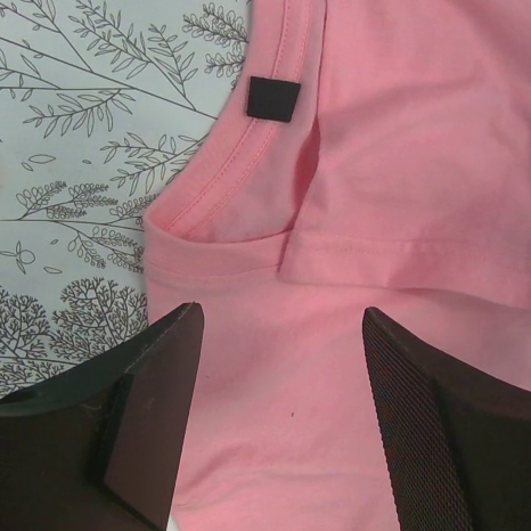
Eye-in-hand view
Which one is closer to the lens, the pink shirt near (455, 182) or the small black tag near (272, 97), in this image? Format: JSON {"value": "small black tag"}
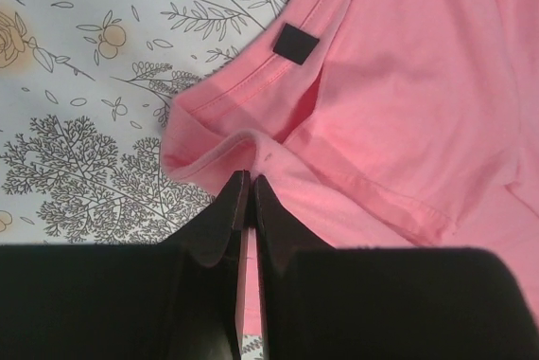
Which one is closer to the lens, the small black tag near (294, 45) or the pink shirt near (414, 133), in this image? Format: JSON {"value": "small black tag"}
